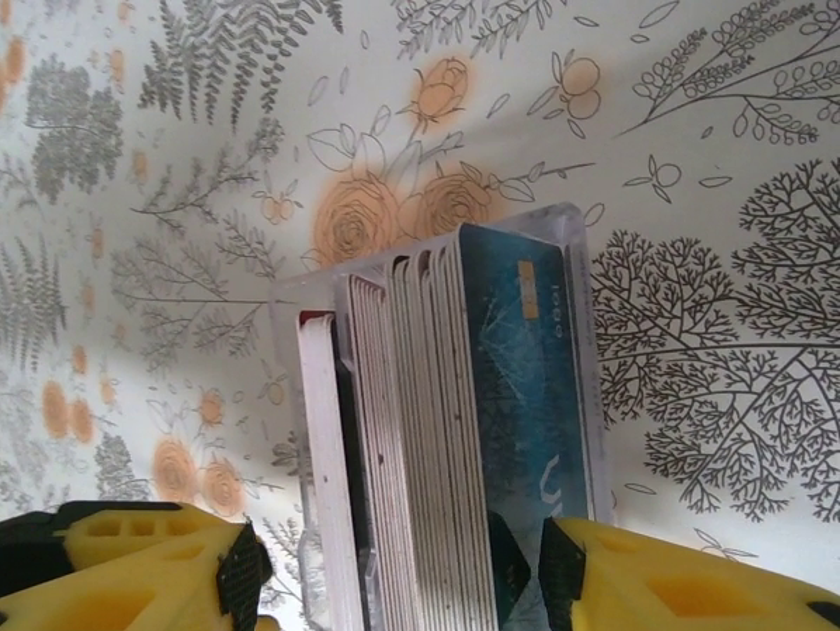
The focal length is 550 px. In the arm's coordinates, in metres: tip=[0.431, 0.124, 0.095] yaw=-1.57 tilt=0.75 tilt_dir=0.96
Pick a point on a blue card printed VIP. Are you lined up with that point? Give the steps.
Blue card printed VIP: pixel (520, 389)
Spot straight below the gripper: (440, 523)
Offset right in the image ≈ 0.011 m
Offset up in the image ≈ 0.025 m
Image right, in the arm's axes = (cos(yaw), sin(yaw)) = (cos(-1.57), sin(-1.57)) = (0.001, -1.000)
Image up, in the arm's axes = (-sin(yaw), cos(yaw)) = (1.000, 0.001)
Move = offset right · image right + offset up · image up = 0.011 · (0.001, -1.000) + 0.025 · (1.000, 0.001) = (0.025, -0.011) m
Goal = tip + move = (0.431, 0.124) + (0.025, -0.011) = (0.456, 0.113) m
Length of the move = √(0.025² + (-0.011)²) = 0.027 m
Lined up (within 0.02 m)? 0.027 ≥ 0.02, so no
